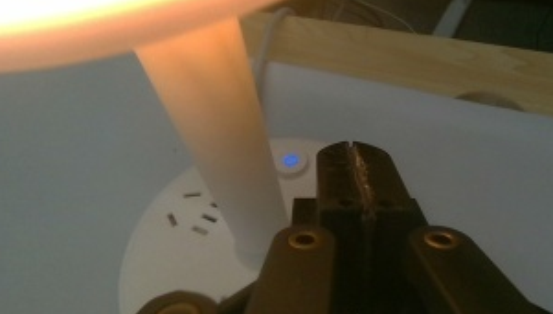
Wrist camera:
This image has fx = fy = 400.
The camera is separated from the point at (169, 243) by 16.2 centimetres.
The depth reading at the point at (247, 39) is 35.3 centimetres.
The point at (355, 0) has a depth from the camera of 176.0 centimetres.
